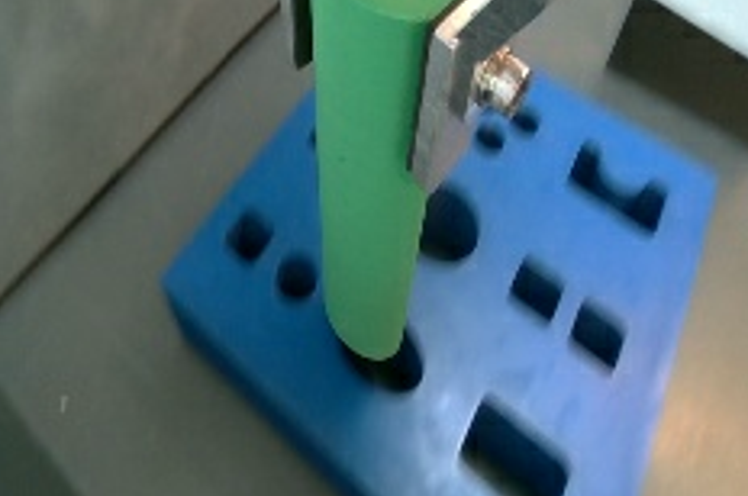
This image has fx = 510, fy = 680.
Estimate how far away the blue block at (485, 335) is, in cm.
25.1
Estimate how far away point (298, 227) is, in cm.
28.0
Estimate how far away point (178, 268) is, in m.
0.267
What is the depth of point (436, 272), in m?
0.266
